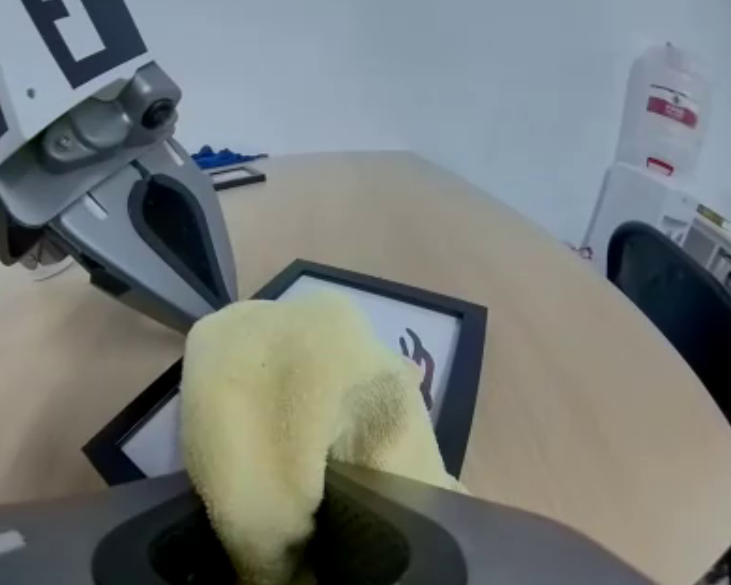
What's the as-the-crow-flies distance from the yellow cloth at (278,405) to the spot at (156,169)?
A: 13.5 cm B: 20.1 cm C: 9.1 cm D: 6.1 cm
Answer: A
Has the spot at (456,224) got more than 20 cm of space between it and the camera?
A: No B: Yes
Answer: B
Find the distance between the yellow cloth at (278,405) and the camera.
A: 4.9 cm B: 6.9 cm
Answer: B
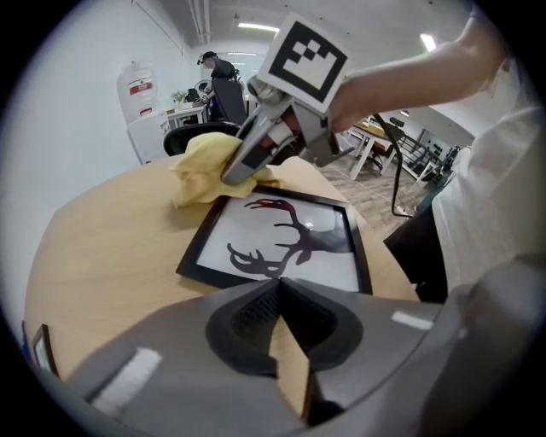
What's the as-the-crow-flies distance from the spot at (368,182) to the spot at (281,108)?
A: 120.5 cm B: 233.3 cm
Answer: B
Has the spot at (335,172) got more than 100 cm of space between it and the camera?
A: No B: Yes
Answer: B
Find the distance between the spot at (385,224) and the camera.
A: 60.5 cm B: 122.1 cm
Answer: B
